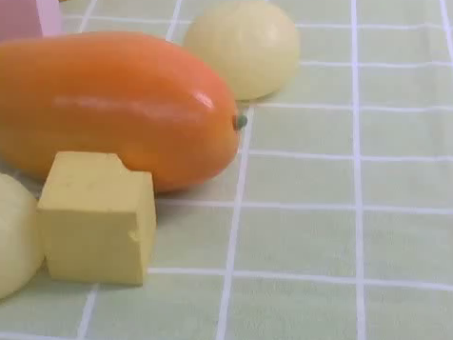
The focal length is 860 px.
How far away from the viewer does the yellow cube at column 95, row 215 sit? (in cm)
approximately 28.7 centimeters
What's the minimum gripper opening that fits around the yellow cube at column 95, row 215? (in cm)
approximately 4.3 centimeters
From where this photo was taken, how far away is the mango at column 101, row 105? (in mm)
approximately 311 millimeters
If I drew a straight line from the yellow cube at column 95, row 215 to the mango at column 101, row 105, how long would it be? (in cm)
approximately 4.8 centimeters
